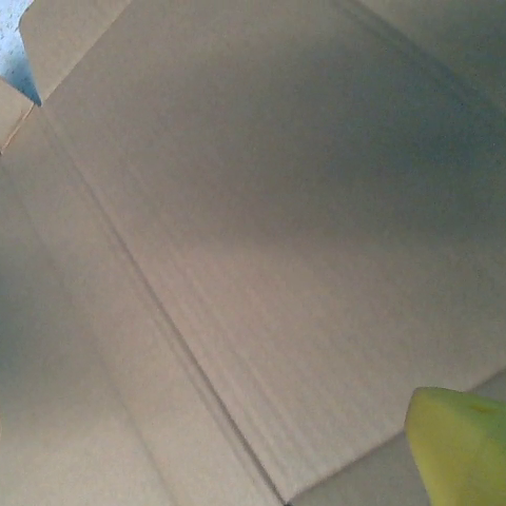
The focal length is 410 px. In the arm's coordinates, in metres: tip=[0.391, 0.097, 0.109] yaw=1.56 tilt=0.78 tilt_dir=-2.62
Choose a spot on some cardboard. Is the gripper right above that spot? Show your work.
Cardboard: pixel (203, 266)
Spot straight below the gripper: (301, 374)
Gap right in the image: about -0.046 m
Gap up in the image: about 0.051 m
Image right, in the arm's axes = (cos(yaw), sin(yaw)) = (cos(1.56), sin(1.56)) = (0.011, 1.000)
Image up, in the arm's axes = (-sin(yaw), cos(yaw)) = (-1.000, 0.011)
Move = gap right * image right + gap up * image up = -0.046 * (0.011, 1.000) + 0.051 * (-1.000, 0.011) = (-0.052, -0.045) m
Goal = tip + move = (0.391, 0.097) + (-0.052, -0.045) = (0.339, 0.052) m
Distance to move = sqrt((-0.052)^2 + (-0.045)^2) = 0.069 m
Lined up (within 0.02 m)? 0.069 >= 0.02, so no
